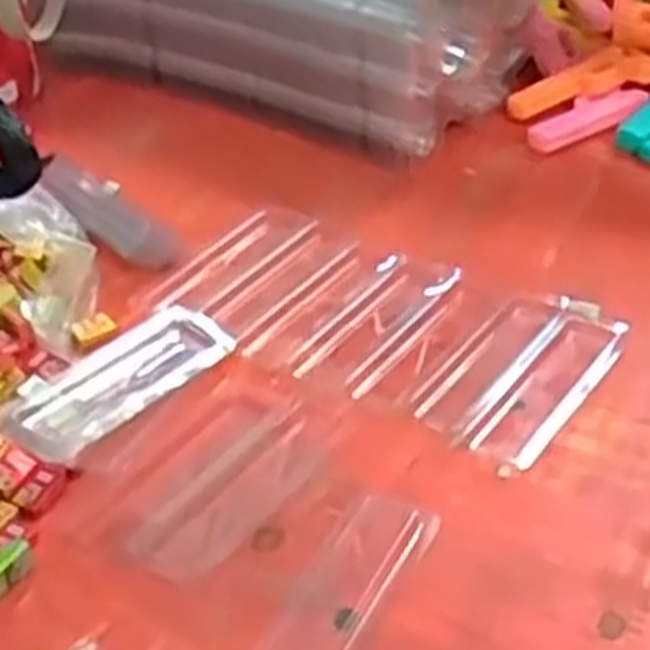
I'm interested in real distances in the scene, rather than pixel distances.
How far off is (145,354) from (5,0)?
12.52 inches

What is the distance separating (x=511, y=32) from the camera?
0.863 m

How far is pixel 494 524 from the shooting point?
537 mm

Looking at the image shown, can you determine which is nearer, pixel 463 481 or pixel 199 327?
pixel 463 481

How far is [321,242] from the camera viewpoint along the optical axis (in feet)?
2.429

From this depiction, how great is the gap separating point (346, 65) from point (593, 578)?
1.434ft

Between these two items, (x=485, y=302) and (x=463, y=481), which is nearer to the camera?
(x=463, y=481)

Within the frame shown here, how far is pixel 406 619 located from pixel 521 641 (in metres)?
0.052

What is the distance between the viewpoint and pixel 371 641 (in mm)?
489

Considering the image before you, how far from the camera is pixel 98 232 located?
734mm

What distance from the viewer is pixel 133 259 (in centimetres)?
72.9

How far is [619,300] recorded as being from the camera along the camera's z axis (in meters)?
0.679

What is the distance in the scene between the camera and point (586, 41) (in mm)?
919

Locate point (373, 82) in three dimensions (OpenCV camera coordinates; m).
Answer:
(0.034, -0.170, 0.797)

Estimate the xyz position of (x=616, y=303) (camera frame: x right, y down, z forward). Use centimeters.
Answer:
(17.8, -1.3, 67.8)

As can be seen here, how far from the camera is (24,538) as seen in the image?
543 mm

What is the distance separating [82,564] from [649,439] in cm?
28.8

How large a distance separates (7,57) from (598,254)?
1.561ft

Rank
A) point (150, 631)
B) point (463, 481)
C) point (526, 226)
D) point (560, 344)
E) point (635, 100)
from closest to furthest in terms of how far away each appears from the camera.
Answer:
point (150, 631)
point (463, 481)
point (560, 344)
point (526, 226)
point (635, 100)

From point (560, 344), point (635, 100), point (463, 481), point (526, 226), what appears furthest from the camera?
point (635, 100)

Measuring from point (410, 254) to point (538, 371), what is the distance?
0.485ft

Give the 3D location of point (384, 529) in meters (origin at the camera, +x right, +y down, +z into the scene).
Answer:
(0.028, 0.097, 0.533)

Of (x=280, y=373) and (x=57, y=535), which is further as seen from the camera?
(x=280, y=373)
